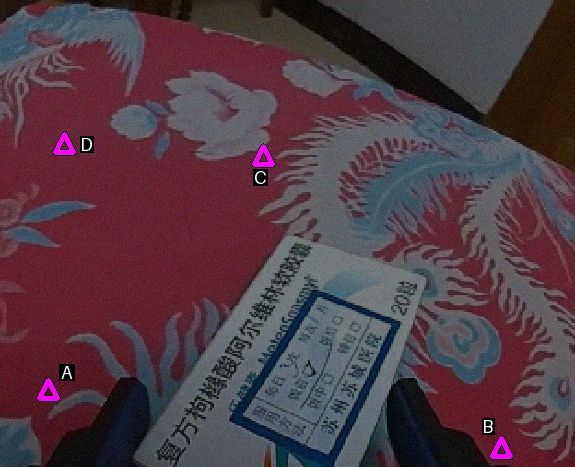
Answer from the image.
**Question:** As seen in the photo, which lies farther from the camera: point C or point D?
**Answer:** point C

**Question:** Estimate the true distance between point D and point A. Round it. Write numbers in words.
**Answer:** eleven centimetres

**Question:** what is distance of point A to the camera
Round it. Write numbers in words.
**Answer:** twelve centimetres

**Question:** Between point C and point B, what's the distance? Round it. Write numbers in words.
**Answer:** sixteen centimetres

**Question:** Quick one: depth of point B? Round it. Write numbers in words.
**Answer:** fifteen centimetres

